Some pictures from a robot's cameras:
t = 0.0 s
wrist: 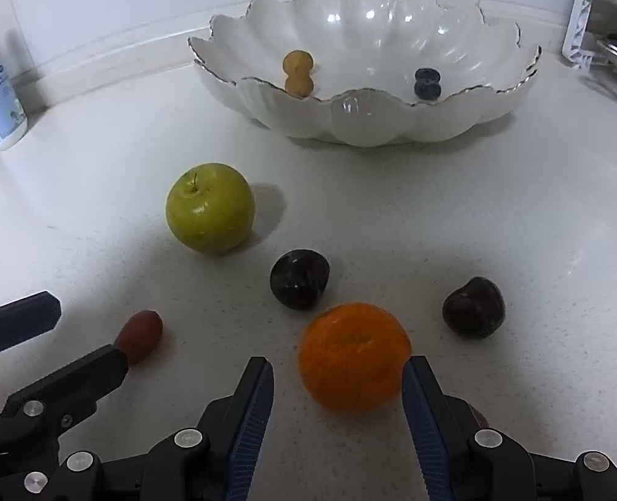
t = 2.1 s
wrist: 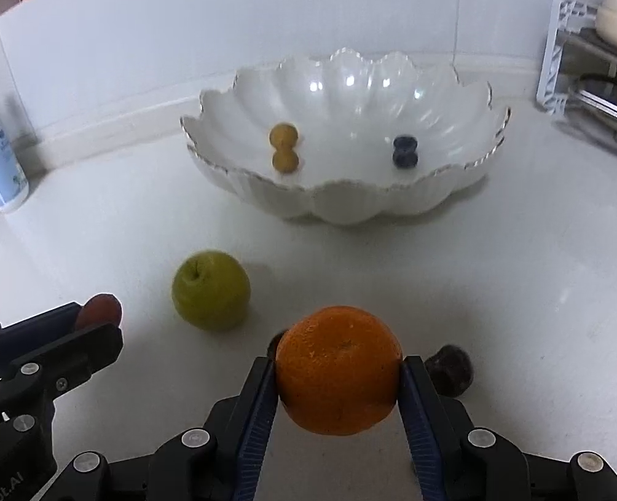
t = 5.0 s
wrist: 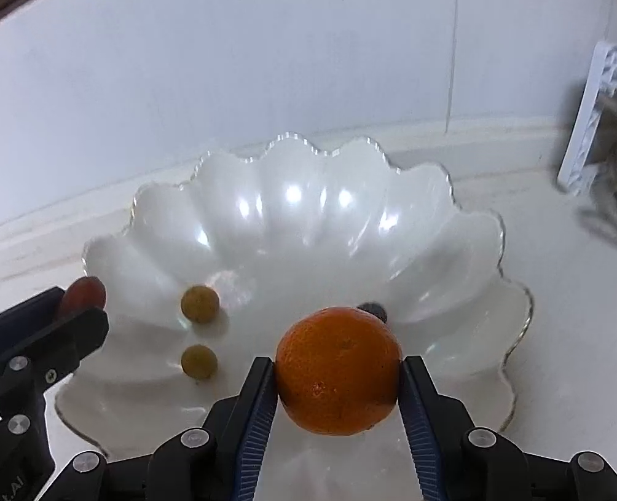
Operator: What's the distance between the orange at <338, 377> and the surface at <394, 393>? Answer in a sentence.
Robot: I get 0.8 inches.
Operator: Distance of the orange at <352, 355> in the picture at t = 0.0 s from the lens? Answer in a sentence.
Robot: I'd say 5.3 inches.
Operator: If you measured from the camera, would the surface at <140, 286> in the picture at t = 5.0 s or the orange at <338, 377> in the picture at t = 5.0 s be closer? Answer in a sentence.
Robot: I'd say the orange at <338, 377> in the picture at t = 5.0 s.
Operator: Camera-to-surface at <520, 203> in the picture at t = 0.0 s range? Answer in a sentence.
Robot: The surface at <520, 203> in the picture at t = 0.0 s sits about 8.6 inches away.
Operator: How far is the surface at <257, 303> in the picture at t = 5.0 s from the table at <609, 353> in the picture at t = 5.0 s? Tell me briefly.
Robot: Roughly 10.6 inches.
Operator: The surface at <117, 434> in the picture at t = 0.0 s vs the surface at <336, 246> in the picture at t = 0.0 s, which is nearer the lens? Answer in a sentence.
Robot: The surface at <117, 434> in the picture at t = 0.0 s is closer to the camera.
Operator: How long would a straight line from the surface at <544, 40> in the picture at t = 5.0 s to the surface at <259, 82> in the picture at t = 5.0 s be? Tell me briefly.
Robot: Somewhere around 10.4 inches.
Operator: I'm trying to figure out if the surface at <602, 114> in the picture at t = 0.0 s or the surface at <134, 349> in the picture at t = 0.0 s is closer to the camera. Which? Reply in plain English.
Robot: Going with the surface at <134, 349> in the picture at t = 0.0 s.
